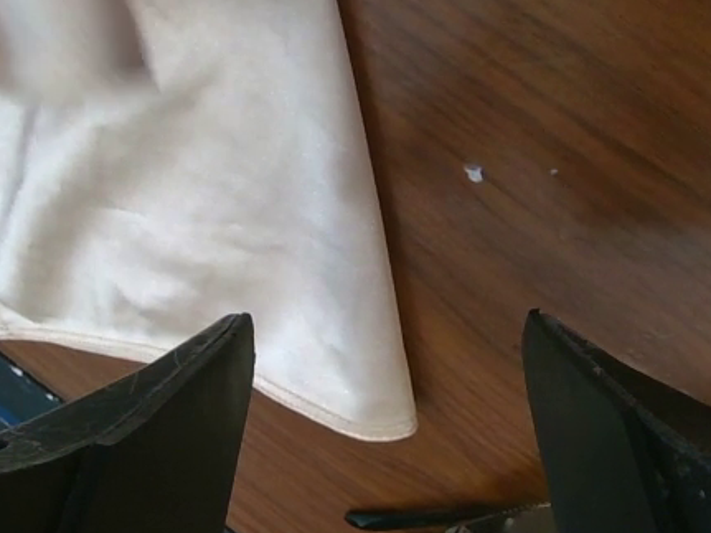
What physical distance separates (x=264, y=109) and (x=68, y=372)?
227mm

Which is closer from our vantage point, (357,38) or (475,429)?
(357,38)

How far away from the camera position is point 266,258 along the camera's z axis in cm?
22.4

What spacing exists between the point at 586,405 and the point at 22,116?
22.6 centimetres

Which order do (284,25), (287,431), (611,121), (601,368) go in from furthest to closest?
(287,431) > (284,25) > (611,121) > (601,368)

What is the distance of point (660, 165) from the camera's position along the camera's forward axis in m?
0.15

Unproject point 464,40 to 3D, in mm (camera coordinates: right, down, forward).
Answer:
(26, -53, 150)

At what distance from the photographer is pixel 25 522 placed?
6.0 cm

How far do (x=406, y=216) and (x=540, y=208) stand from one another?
40mm

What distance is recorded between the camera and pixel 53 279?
29.9cm

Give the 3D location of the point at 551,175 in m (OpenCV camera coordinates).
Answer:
(0.049, -0.023, 0.160)

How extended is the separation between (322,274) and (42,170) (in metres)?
0.12

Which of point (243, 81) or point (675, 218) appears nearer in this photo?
point (675, 218)

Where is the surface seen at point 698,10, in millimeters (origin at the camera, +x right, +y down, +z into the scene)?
(69, -51, 124)

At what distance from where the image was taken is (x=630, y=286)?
0.17m

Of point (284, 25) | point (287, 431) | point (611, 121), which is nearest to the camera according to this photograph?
point (611, 121)

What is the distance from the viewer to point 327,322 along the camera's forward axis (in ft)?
0.75

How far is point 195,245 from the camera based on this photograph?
0.778 ft

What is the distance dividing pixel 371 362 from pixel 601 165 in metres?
0.11

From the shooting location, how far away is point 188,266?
24.6cm

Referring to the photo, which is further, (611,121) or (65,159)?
(65,159)

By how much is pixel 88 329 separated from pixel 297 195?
0.16 metres

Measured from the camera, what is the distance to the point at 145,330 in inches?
11.33
